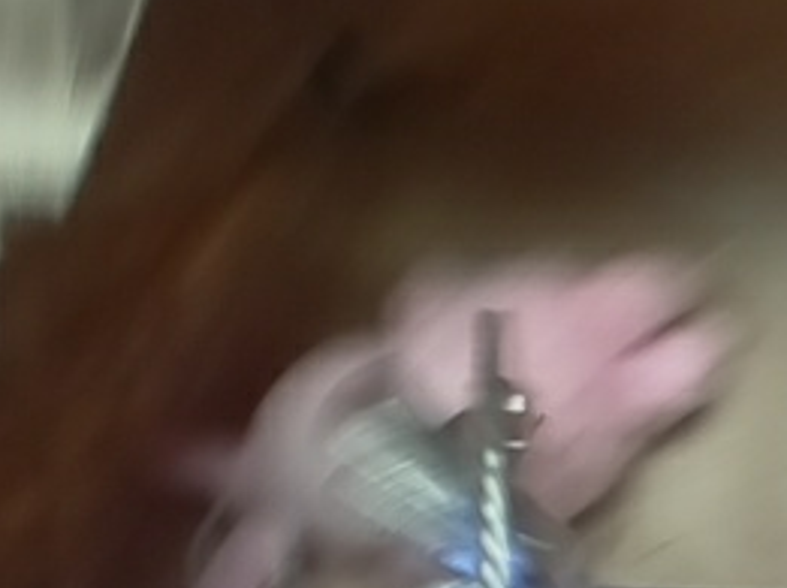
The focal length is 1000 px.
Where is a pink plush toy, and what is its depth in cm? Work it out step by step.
Location: (616, 351)
Opposite edges: (196, 484), (723, 330)
Size in the image = sqrt((723 - 196)^2 + (484 - 330)^2) = 549 px
True size ≈ 9.8 cm
Depth = focal length * true size / size in the image = 1000 * 9.8 / 549 = 17.9 cm
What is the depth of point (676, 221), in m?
0.196
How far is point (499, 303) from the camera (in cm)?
16.2
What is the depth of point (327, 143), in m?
0.214
